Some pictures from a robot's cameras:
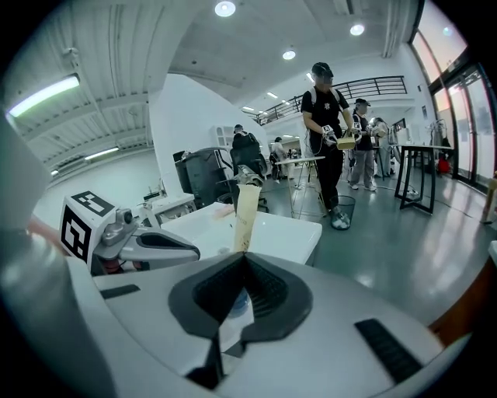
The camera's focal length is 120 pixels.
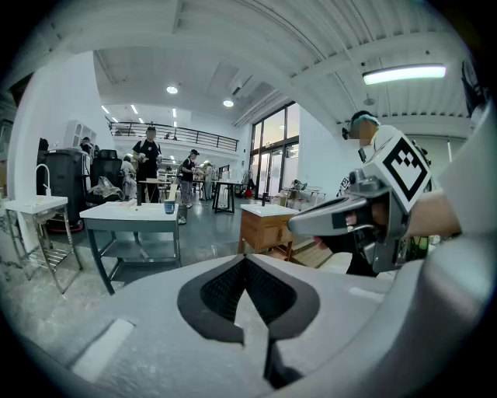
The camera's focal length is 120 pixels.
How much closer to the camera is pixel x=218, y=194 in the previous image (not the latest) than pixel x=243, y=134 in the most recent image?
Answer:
489 cm
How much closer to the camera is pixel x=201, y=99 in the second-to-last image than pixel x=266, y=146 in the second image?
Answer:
271 cm
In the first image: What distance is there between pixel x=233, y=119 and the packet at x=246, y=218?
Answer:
407 cm
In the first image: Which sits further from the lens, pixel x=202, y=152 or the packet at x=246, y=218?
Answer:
pixel x=202, y=152
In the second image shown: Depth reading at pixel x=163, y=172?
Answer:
528 cm
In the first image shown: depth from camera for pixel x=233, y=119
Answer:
334 cm
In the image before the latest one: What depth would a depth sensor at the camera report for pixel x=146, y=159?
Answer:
376 cm
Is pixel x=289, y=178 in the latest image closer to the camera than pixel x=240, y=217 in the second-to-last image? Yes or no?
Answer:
no
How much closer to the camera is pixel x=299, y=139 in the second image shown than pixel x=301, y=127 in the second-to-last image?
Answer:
95 cm
